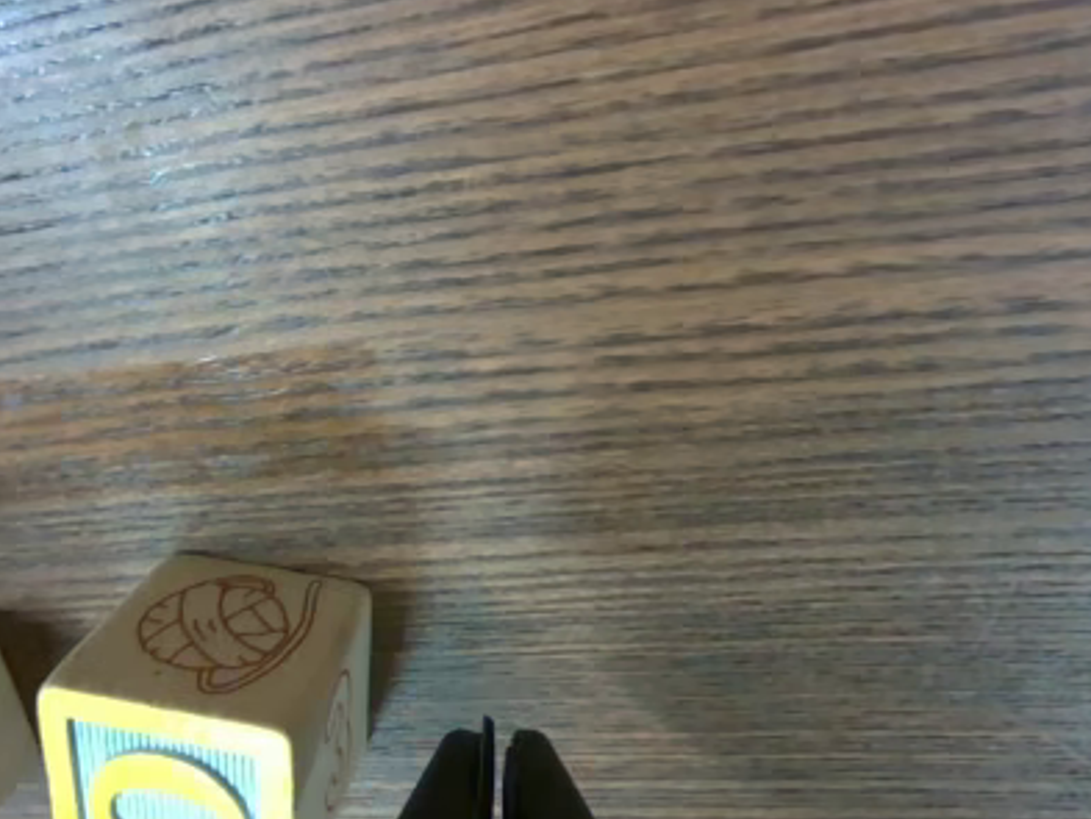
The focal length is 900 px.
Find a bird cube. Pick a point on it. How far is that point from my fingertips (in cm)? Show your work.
Where the fingertips would meet: at (495, 771), depth: about 9.5 cm
Bird cube: at (206, 698), depth: about 9.8 cm
Ahead = object depth - fingertip depth = 9.8 - 9.5 = 0.3 cm
Right of the fingertips: about -3.1 cm
Down from the fingertips: about -0.7 cm
Straight-line distance = sqrt(ahead^2 + right^2 + down^2) = sqrt(0.3^2 + (-3.1)^2 + (-0.7)^2) = 3.2 cm
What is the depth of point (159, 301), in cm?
11.1
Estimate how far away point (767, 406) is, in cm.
10.4
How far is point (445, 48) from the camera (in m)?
0.095
